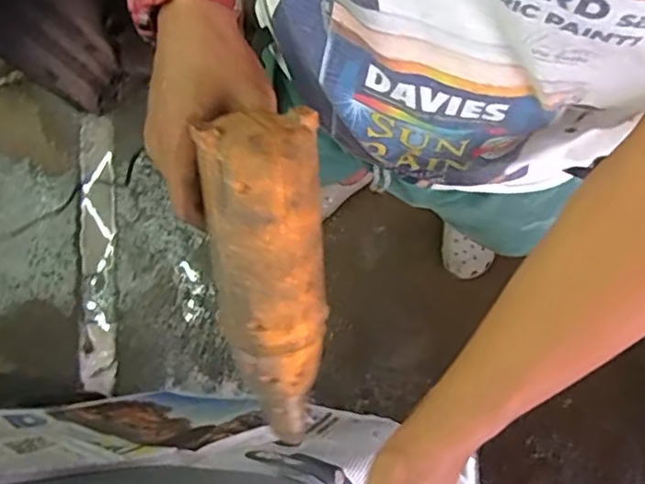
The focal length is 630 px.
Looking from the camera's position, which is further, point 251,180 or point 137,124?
point 137,124

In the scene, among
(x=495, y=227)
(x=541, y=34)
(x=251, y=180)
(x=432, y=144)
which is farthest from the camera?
(x=495, y=227)

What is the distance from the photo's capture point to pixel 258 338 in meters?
0.394

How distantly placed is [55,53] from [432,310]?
3.290ft

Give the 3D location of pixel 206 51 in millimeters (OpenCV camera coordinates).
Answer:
(-75, -123, 407)

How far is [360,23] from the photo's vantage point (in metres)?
0.356

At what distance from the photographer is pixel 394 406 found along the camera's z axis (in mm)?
1425

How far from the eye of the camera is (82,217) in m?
1.498

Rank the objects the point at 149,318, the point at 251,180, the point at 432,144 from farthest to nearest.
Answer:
the point at 149,318 > the point at 432,144 > the point at 251,180

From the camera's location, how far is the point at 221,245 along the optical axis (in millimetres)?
375

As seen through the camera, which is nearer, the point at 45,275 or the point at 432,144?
the point at 432,144

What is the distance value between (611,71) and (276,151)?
172mm

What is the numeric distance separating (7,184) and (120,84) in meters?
0.371

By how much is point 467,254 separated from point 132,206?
0.793 m

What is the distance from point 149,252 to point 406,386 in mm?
677

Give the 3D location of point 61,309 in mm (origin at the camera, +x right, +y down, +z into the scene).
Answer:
(-620, 160, 1487)

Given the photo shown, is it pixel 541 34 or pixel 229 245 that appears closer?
pixel 541 34

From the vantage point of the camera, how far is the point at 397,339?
4.846 ft

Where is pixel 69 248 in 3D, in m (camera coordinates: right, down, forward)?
(-0.602, 0.016, 1.492)

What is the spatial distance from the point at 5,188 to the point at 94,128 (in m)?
0.268

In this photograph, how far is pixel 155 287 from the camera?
1.472m

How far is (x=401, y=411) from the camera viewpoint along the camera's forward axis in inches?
55.78

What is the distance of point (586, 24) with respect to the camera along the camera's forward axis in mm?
269
